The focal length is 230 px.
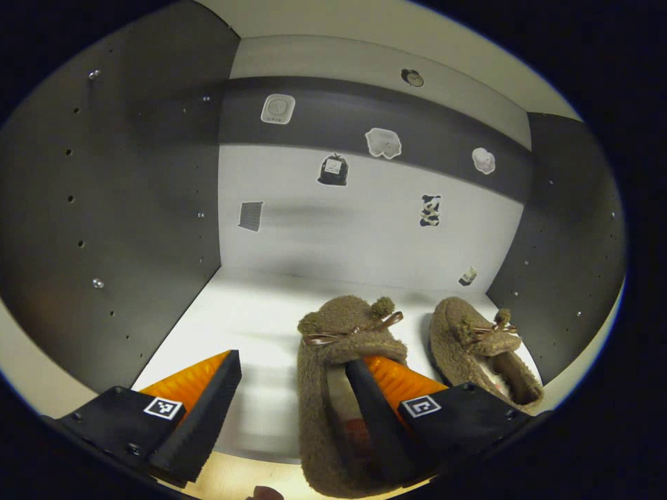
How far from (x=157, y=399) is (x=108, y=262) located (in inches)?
4.52

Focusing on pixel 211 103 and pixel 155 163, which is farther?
pixel 211 103

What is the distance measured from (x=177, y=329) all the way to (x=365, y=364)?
19.3 cm

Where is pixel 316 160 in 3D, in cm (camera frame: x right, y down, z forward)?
(-1.8, -13.6, 27.5)

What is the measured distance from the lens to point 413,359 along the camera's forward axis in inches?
8.60

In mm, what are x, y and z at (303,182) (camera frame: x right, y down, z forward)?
(-38, -104, 288)

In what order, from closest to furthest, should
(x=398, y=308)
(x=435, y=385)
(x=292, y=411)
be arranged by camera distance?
(x=435, y=385) < (x=292, y=411) < (x=398, y=308)

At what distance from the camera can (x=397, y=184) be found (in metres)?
0.298

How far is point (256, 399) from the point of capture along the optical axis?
0.134 m

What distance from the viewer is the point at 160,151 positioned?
0.137 m

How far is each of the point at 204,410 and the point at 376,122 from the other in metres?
0.357

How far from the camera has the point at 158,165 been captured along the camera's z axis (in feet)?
0.461

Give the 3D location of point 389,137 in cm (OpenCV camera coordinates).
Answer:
(8.4, -17.4, 26.5)

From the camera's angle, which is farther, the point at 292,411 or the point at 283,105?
the point at 283,105

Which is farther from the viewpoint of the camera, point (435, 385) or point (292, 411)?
point (292, 411)

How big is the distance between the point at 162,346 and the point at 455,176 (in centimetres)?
45.7

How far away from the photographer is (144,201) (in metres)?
0.132

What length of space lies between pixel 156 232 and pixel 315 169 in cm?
21.3

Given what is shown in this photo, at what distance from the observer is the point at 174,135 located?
0.486ft

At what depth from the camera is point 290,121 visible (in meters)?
0.244

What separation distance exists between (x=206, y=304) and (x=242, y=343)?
8.1 cm

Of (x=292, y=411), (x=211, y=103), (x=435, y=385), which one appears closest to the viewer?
(x=435, y=385)

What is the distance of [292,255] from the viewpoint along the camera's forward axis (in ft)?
1.119
